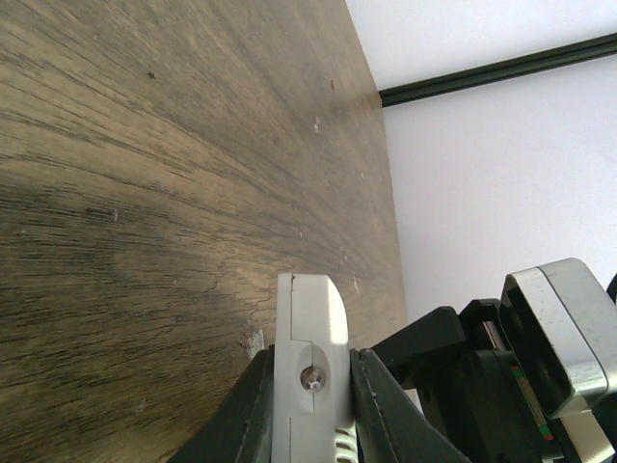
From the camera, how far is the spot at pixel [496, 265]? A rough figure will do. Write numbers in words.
seventy-three centimetres

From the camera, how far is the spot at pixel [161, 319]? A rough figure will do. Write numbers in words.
eleven centimetres

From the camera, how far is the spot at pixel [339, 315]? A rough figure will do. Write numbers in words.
nine centimetres

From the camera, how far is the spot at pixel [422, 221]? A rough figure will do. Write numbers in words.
seventy-nine centimetres

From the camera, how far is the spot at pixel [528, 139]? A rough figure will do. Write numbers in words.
seventy-five centimetres

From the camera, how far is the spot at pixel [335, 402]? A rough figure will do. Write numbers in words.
six centimetres

